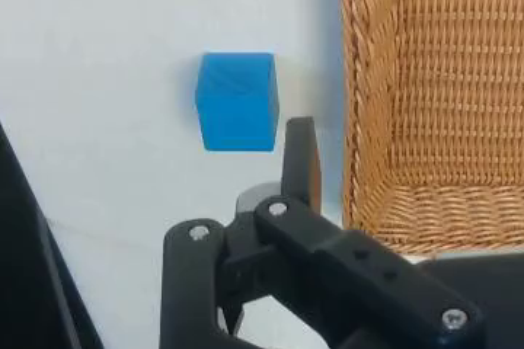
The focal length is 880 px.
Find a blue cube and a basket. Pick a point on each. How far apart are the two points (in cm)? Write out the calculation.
Blue cube: at (236, 90), depth ~ 59.6 cm
Basket: at (504, 3), depth ~ 57.4 cm
Offset in the image plane ~ 18.4 cm
Depth offset = 59.6 - 57.4 = 2.2 cm
Straight-line distance = sqrt(offset in the image plane**2 + depth offset**2) = sqrt(18.4**2 + 2.2**2) = 18.5 cm
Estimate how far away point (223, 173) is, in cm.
70.7
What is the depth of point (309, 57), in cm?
62.6
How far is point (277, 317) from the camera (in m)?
0.835
